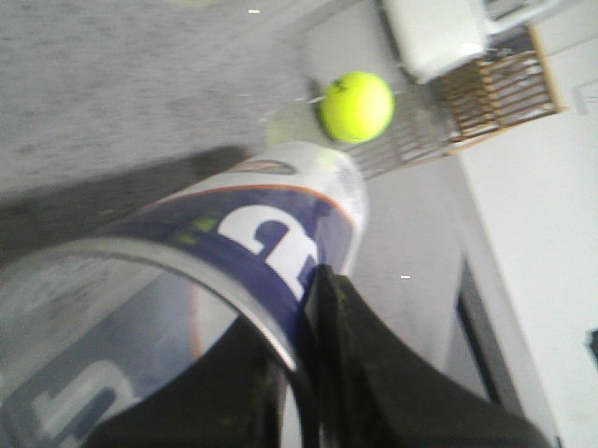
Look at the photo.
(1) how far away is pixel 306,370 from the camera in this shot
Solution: Approx. 0.090 m
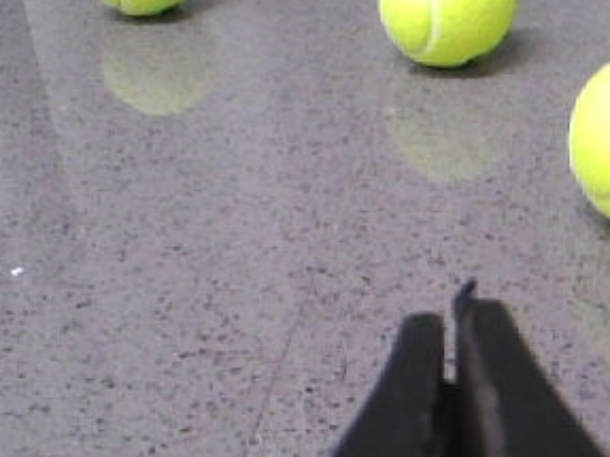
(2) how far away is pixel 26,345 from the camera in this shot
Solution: Approx. 0.354 m
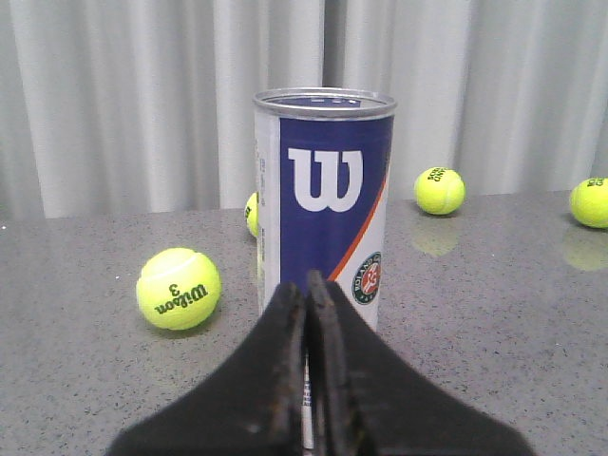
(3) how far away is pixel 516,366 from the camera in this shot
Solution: Approx. 0.362 m
